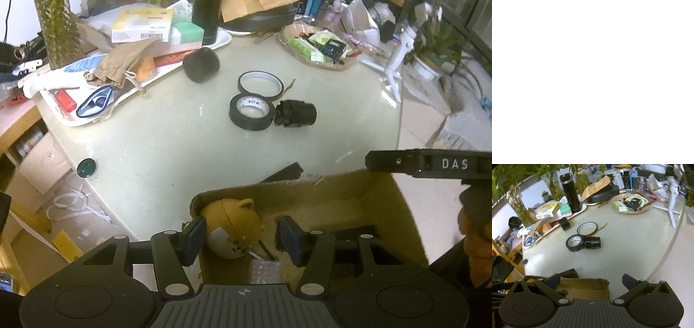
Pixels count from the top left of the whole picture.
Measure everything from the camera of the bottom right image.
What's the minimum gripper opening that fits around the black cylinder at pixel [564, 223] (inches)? Something like 1.6 inches.
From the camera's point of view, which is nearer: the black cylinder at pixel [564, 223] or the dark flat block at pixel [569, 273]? The dark flat block sits closer.
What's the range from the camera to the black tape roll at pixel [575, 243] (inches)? The camera is 14.3 inches from the black tape roll at pixel [575, 243].
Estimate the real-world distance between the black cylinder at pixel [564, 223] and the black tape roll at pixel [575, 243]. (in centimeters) My estimate is 11.1 centimeters.
